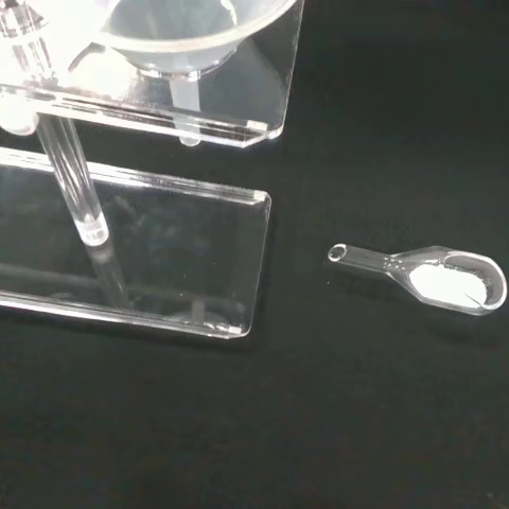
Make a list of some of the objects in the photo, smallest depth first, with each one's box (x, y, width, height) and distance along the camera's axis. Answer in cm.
white powder: [409, 265, 78, 44], 39.2 cm
glass weighing scoop: [328, 244, 179, 72], 39.3 cm

